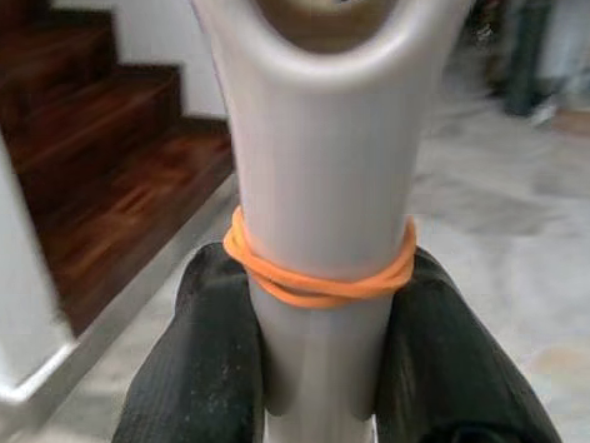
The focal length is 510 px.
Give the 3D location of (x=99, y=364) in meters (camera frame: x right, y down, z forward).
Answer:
(-0.436, 0.318, 1.113)

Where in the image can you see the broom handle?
[324,183]

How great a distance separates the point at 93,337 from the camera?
3.578 feet

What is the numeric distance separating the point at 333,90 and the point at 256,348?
0.04 meters

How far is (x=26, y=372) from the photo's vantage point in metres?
0.93

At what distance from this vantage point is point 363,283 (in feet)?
0.21

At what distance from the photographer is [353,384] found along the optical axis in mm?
78

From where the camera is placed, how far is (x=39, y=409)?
96.6cm

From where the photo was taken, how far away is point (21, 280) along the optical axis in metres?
0.88

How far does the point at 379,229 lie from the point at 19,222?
93.8 cm

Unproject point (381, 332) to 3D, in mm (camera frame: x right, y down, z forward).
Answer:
(13, 16, 75)

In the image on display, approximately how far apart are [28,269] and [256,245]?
0.96 meters

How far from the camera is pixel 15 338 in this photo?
89.2 cm

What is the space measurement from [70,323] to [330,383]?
1066 millimetres

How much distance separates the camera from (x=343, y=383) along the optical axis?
77 mm
